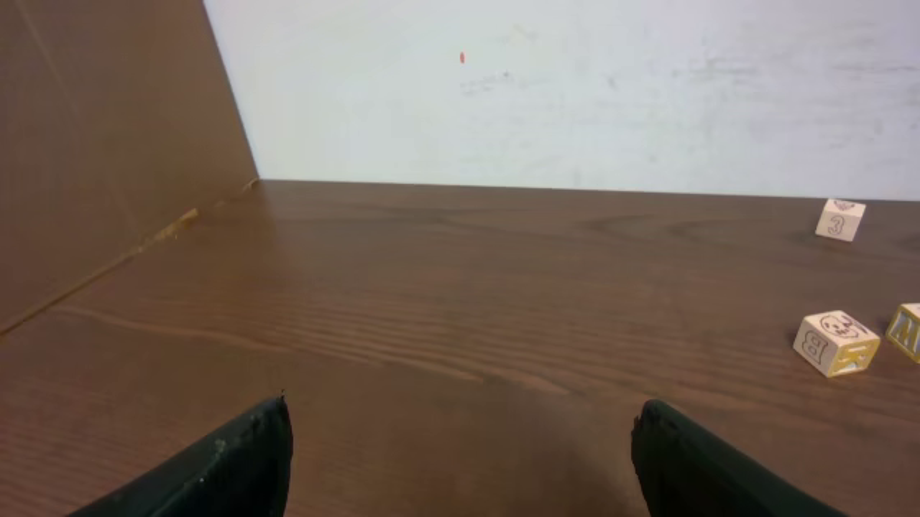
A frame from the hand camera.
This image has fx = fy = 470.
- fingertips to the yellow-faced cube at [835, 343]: 315 mm
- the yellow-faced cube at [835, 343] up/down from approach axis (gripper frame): 107 mm down
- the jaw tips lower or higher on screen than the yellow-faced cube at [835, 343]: lower
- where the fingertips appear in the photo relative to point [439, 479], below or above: above
